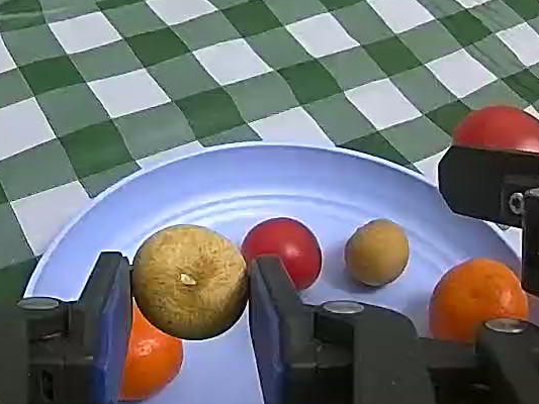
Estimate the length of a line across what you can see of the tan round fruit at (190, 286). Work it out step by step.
Physical size: about 2.2 cm
Opposite edges: (190, 225), (190, 339)
Size in the image = 339 - 225 = 114 px
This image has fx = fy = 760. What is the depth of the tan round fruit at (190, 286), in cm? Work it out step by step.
Distance from the camera = focal length * physical size / size in the image = 760 * 2.2 / 114 = 14.7 cm
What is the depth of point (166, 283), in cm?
13.7
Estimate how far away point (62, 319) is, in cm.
10.8
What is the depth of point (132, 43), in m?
0.415
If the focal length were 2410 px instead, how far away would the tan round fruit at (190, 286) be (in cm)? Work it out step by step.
Distance from the camera = focal length * physical size / size in the image = 2410 * 2.2 / 114 = 46.5 cm
